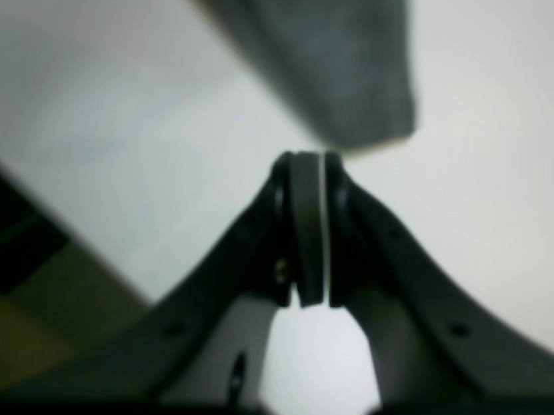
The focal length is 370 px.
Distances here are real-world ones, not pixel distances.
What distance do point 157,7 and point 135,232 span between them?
8.5cm

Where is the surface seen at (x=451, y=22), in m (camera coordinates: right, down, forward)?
(0.078, -0.084, 0.156)

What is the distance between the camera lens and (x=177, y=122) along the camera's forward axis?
14.8cm

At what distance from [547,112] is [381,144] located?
90 mm

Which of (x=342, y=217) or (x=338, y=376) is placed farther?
(x=338, y=376)

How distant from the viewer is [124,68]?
140mm

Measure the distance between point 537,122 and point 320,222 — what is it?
0.490ft

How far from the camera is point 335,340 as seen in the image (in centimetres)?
17.8

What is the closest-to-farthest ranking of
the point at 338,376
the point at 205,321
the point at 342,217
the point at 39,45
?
the point at 205,321
the point at 342,217
the point at 39,45
the point at 338,376

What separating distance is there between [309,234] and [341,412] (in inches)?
5.63

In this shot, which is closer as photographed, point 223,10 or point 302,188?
point 302,188

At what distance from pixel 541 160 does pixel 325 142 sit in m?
0.117

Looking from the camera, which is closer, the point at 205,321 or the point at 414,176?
the point at 205,321

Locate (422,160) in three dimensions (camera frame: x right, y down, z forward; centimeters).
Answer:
(6.9, -2.3, 16.7)

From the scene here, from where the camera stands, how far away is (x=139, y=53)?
0.140m

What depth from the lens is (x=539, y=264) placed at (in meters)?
0.194

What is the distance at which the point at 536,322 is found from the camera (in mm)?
206

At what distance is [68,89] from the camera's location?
13.8 cm

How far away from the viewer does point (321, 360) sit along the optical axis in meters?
0.180

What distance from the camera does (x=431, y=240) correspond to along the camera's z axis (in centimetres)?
17.6

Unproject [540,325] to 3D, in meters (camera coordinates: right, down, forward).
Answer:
(0.162, 0.073, 0.207)

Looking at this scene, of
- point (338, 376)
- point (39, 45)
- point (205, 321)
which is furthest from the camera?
point (338, 376)
